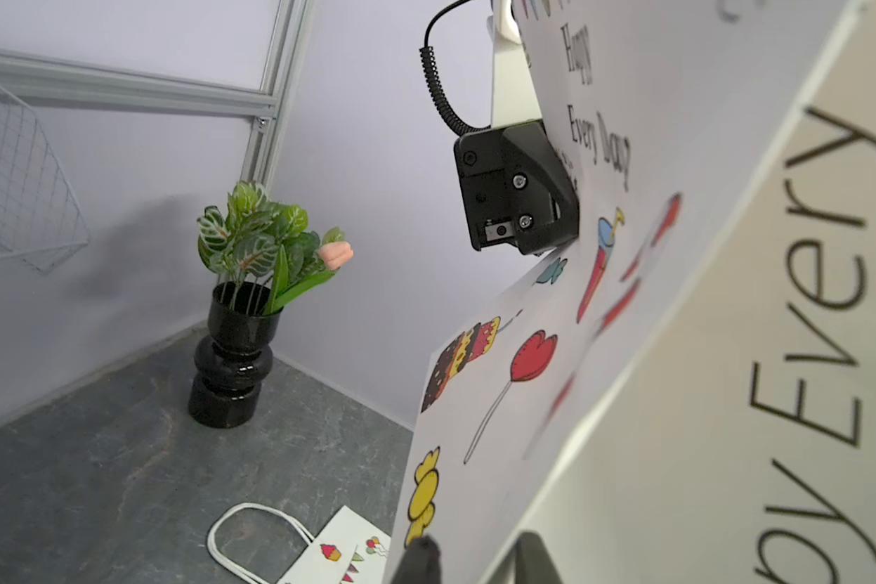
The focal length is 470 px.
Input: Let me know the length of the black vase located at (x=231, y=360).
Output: 19.7 centimeters
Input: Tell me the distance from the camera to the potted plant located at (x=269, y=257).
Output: 63.6 centimeters
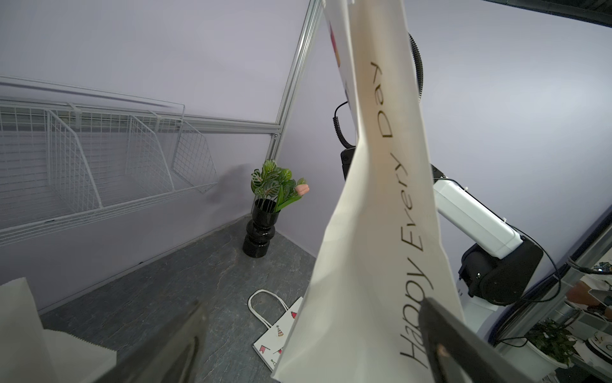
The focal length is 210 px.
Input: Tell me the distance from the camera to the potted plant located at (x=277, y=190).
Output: 72.0 centimeters
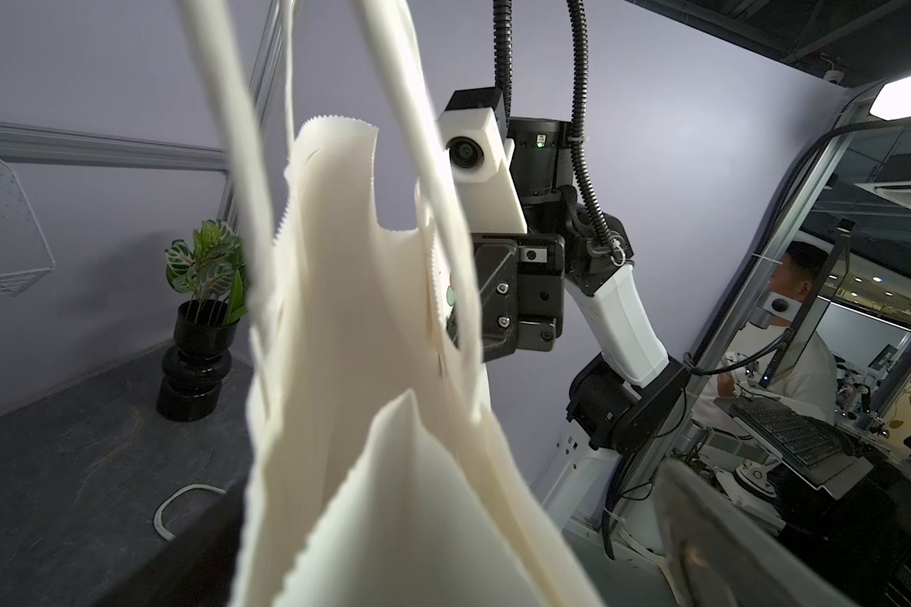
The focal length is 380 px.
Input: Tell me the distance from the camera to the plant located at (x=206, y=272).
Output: 63.7 centimeters
